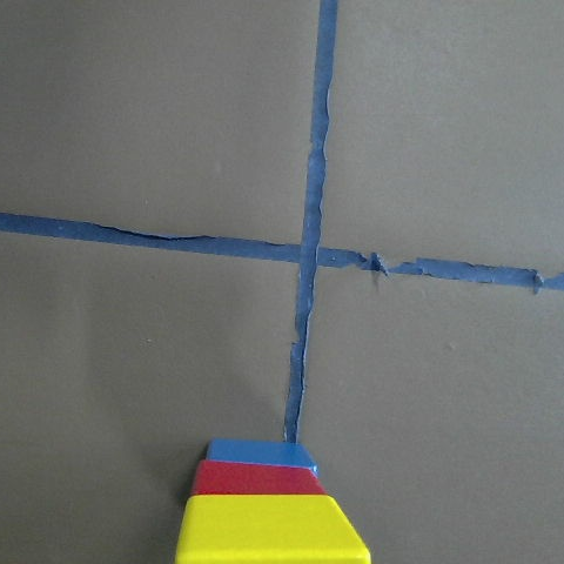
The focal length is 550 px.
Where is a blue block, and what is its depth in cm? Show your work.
Position in the image: (225, 449)
Edge pixels: (209, 445), (313, 459)
Apparent size = √((313 - 209)² + (459 - 445)²) = 105 px
Real size ≈ 5.1 cm
Depth = focal length × real size / apparent size = 550 × 5.1 / 105 = 26.7 cm
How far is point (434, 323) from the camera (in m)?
0.293
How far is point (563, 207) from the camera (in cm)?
30.1
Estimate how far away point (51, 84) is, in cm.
29.9
